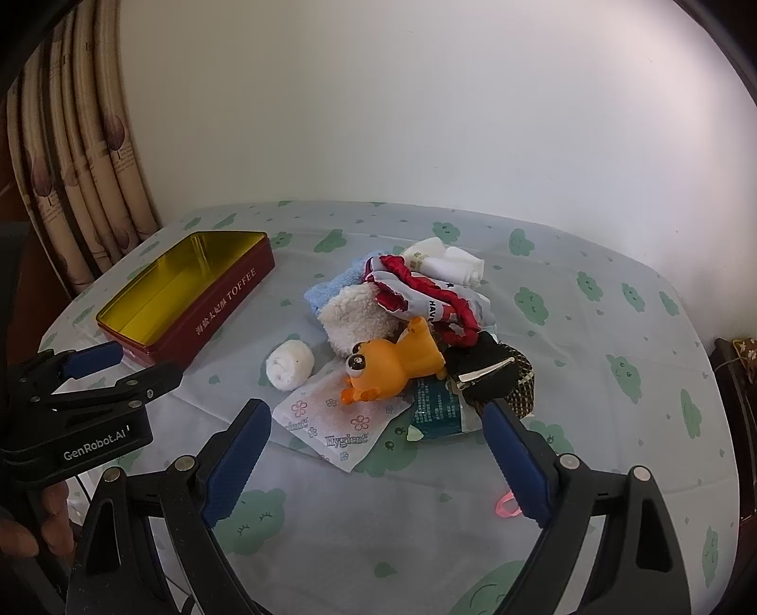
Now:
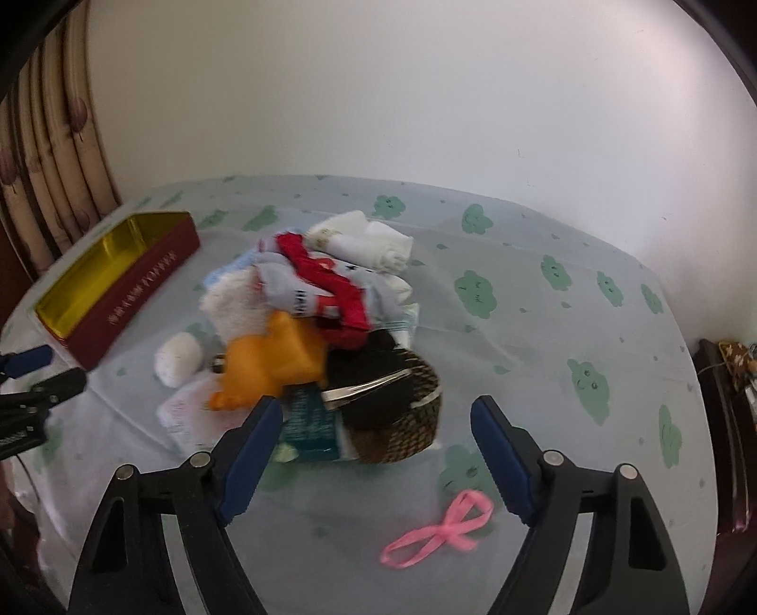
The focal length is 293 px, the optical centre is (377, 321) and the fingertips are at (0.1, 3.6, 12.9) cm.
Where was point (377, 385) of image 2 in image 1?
[493, 369]
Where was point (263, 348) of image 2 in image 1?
[395, 348]
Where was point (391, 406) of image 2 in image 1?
[503, 384]
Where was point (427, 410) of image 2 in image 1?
[527, 386]
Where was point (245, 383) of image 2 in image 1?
[385, 377]
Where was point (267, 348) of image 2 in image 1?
[401, 348]
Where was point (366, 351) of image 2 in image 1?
[477, 347]
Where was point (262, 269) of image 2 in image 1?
[387, 284]
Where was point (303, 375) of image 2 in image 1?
[435, 367]
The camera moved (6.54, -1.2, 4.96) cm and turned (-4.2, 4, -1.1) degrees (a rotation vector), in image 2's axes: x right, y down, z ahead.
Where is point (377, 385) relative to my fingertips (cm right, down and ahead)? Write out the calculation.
In image 1: (493, 369)
Lens distortion: too large to triangulate
Estimated depth ≈ 14.5 cm
Right of the camera = (x - centre x) * depth / focal length = (377 - 377) * 14.5 / 293 = 0.0 cm
Down from the camera = (y - centre y) * depth / focal length = (385 - 321) * 14.5 / 293 = 3.2 cm
Offset = (right, down, depth) - fingertips = (0.0, 3.2, 14.5) - (0.1, 3.6, 12.9) = (-0.1, -0.4, 1.6) cm
Is that point where the fingertips would close? no
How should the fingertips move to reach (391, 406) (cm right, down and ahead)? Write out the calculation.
In image 1: (503, 384)
Lens distortion: too large to triangulate
Estimated depth ≈ 14.1 cm
Right of the camera = (x - centre x) * depth / focal length = (391 - 377) * 14.1 / 293 = 0.7 cm
Down from the camera = (y - centre y) * depth / focal length = (406 - 321) * 14.1 / 293 = 4.1 cm
Offset = (right, down, depth) - fingertips = (0.7, 4.1, 14.1) - (0.1, 3.6, 12.9) = (0.6, 0.5, 1.2) cm
Is that point where the fingertips would close? maybe
